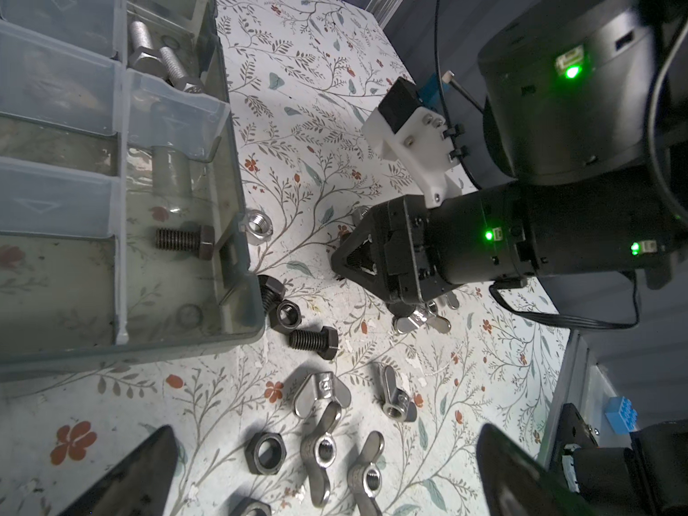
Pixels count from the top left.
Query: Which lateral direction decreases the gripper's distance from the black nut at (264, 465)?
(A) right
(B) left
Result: B
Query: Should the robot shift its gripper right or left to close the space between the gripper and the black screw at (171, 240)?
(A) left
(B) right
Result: A
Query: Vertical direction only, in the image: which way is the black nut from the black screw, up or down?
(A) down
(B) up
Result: A
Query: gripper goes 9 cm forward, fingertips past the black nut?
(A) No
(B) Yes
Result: B
